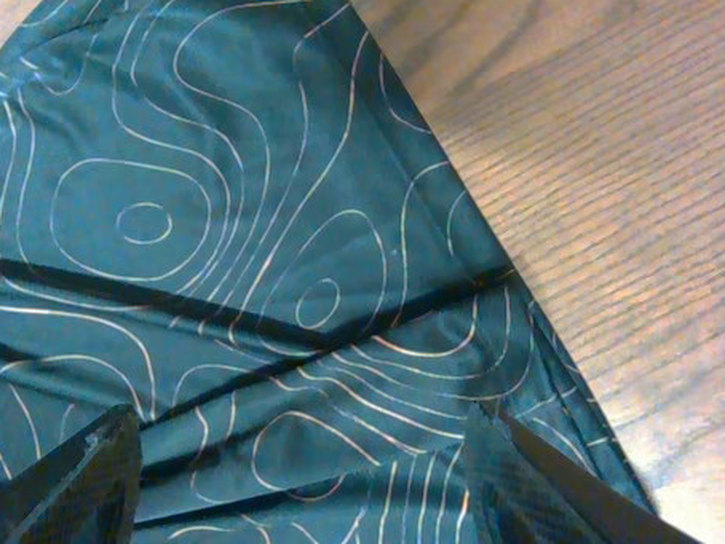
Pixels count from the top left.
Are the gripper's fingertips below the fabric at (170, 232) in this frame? Yes.
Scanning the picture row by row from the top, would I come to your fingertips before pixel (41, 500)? Yes.
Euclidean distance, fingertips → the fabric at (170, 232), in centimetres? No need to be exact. Roughly 18 centimetres.
